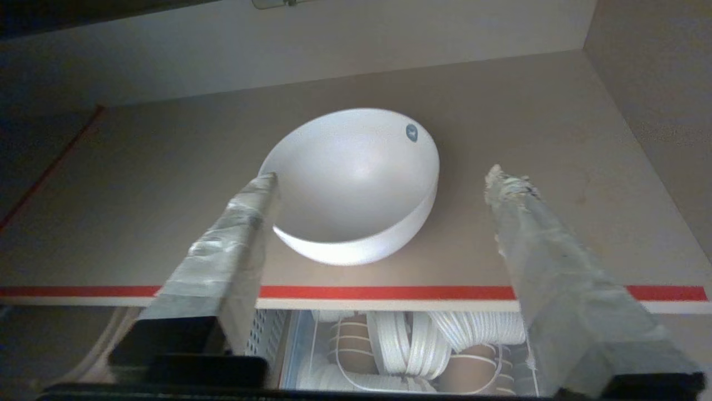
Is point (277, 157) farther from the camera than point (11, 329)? no
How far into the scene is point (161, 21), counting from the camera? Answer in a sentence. Point (161, 21) appears at a camera distance of 0.382 metres.
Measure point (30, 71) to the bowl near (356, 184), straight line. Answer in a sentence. The distance from point (30, 71) to the bowl near (356, 184) is 0.471 metres.
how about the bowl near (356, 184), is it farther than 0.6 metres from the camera no
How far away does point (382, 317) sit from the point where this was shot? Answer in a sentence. Point (382, 317) sits 0.436 metres from the camera.
